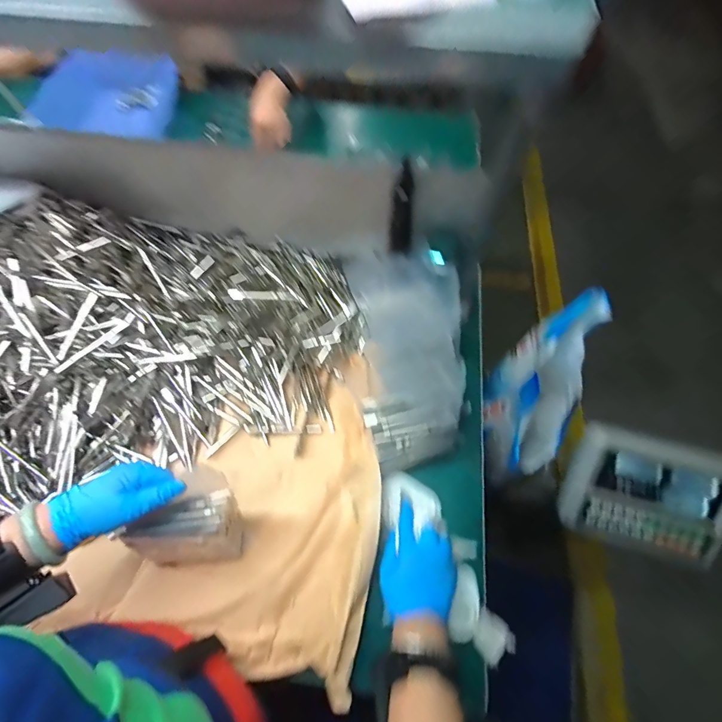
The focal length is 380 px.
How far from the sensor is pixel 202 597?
1.564ft

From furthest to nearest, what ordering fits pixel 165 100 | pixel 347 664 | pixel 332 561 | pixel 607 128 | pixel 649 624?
pixel 607 128
pixel 649 624
pixel 165 100
pixel 332 561
pixel 347 664

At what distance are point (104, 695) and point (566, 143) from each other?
2.853 metres

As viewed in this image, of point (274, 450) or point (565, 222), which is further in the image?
point (565, 222)

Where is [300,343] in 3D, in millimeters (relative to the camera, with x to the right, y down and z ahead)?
(-101, -29, 630)

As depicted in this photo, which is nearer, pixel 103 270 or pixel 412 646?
pixel 412 646

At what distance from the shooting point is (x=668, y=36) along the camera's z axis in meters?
1.852

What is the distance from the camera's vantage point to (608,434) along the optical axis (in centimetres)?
62.3

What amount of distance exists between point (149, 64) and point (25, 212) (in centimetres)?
65.0

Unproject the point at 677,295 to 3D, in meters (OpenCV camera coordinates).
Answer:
(1.702, -0.352, 2.022)

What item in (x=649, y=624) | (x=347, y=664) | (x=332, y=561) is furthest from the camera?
(x=649, y=624)

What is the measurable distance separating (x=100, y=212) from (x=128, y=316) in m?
0.198

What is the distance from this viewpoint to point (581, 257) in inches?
91.12

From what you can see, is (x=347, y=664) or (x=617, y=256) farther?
(x=617, y=256)

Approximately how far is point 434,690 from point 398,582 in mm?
122

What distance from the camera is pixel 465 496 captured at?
21.37 inches

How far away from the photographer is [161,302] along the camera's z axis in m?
0.601

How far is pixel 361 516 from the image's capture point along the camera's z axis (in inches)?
20.17

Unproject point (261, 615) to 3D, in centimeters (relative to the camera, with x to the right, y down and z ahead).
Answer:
(-12.3, 31.5, 46.6)

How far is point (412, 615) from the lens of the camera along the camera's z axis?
42.1cm

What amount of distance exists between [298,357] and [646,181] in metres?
2.479

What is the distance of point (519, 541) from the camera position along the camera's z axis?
3.723 ft

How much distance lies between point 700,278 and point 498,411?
169.6 cm
